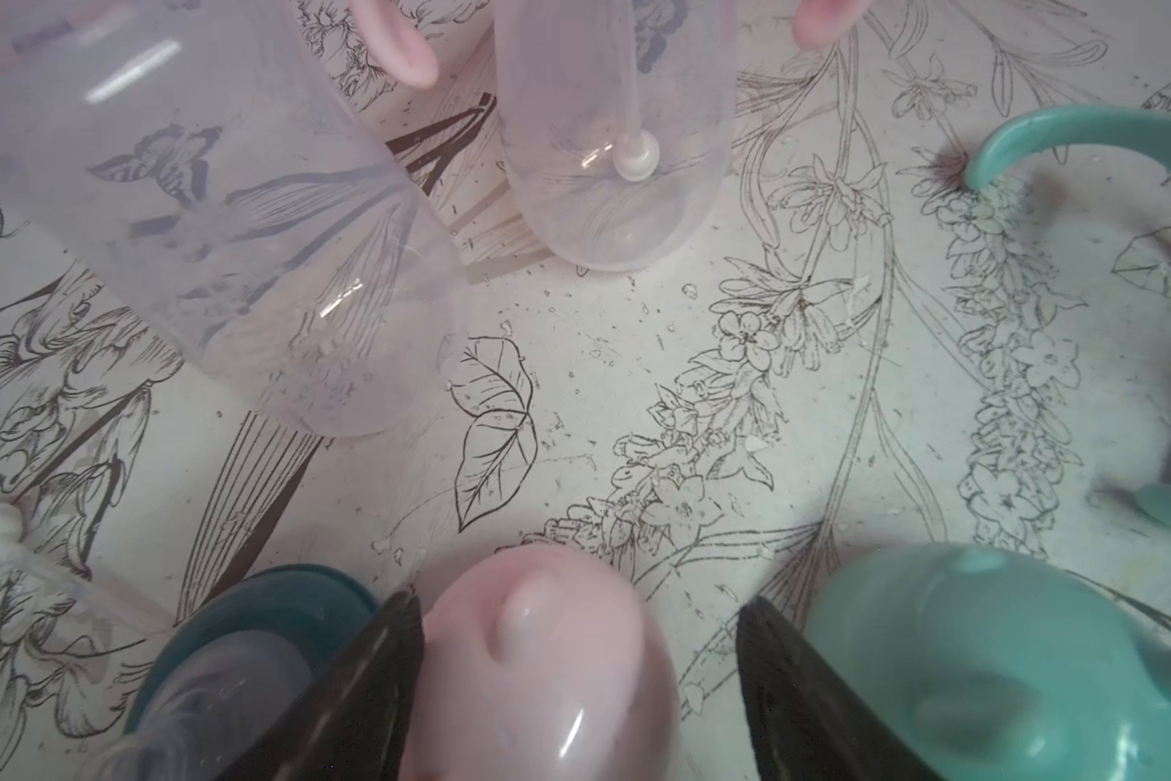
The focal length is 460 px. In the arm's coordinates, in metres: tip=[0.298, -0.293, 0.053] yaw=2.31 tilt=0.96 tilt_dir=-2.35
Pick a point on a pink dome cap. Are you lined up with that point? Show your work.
Pink dome cap: at (545, 676)
Where the gripper would land if lowered vertically: (583, 621)
Offset right in the image ≈ -0.006 m
Offset up in the image ≈ -0.008 m
Image right, in the arm's axes = (cos(yaw), sin(yaw)) = (cos(2.31), sin(2.31)) = (-0.674, 0.739)
Image up, in the arm's axes = (-sin(yaw), cos(yaw)) = (-0.739, -0.674)
Move = offset right × image right + offset up × image up = -0.006 × (-0.674, 0.739) + (-0.008) × (-0.739, -0.674) = (0.010, 0.001) m
Target = tip + move = (0.298, -0.293) + (0.010, 0.001) = (0.308, -0.292) m
Distance to move = √(0.010² + 0.001²) = 0.010 m
Lined up (within 0.02 m)? 0.010 < 0.02, so yes
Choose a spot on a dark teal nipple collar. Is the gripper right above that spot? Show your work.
Dark teal nipple collar: at (258, 619)
Where the gripper would land if lowered vertically: (583, 621)
Offset right in the image ≈ -0.084 m
Offset up in the image ≈ 0.001 m
Image right, in the arm's axes = (cos(yaw), sin(yaw)) = (cos(2.31), sin(2.31)) = (-0.674, 0.739)
Image up, in the arm's axes = (-sin(yaw), cos(yaw)) = (-0.739, -0.674)
Move = offset right × image right + offset up × image up = -0.084 × (-0.674, 0.739) + 0.001 × (-0.739, -0.674) = (0.056, -0.063) m
Target = tip + move = (0.298, -0.293) + (0.056, -0.063) = (0.354, -0.356) m
Distance to move = √(0.056² + (-0.063)²) = 0.084 m
Lined up (within 0.02 m)? 0.084 ≥ 0.02, so no
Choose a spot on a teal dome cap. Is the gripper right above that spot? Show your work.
Teal dome cap: at (981, 669)
Where the gripper would land if lowered vertically: (583, 621)
Offset right in the image ≈ 0.074 m
Offset up in the image ≈ -0.008 m
Image right, in the arm's axes = (cos(yaw), sin(yaw)) = (cos(2.31), sin(2.31)) = (-0.674, 0.739)
Image up, in the arm's axes = (-sin(yaw), cos(yaw)) = (-0.739, -0.674)
Move = offset right × image right + offset up × image up = 0.074 × (-0.674, 0.739) + (-0.008) × (-0.739, -0.674) = (-0.044, 0.060) m
Target = tip + move = (0.298, -0.293) + (-0.044, 0.060) = (0.254, -0.233) m
Distance to move = √((-0.044)² + 0.060²) = 0.074 m
Lined up (within 0.02 m)? 0.074 ≥ 0.02, so no
